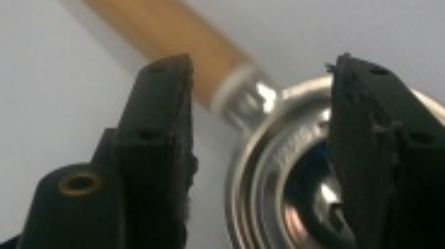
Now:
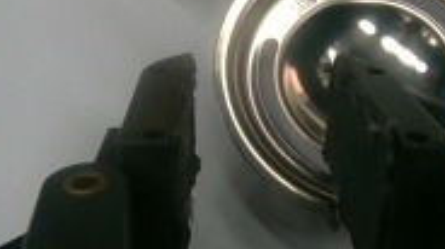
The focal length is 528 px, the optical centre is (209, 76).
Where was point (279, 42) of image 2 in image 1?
[280, 173]
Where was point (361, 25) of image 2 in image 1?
hidden
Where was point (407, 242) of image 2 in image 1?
on the gripper
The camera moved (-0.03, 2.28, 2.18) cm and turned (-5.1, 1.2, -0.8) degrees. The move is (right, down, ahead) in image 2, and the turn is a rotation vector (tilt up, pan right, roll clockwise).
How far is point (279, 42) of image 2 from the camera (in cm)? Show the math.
Same point in image 1: (280, 173)
Lens distortion: small
With the camera's turn undone = (280, 173) rotated by (5.1, -1.2, 0.8) degrees = (267, 126)
Disparity in y = 126 - 42 = 84 px
Pixels from centre = 126 - 76 = 50 px
Depth = (focal length * move down - pixels from centre * move ahead) / disparity = (528 * 2.28 - 50 * 2.18) / 84 = (1203.84 - 109) / 84 = 1094.84 / 84 = 13.0 cm
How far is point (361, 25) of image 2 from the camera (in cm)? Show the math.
Same point in image 1: hidden, so can't triangulate
Depth by eye: about 12.8 cm
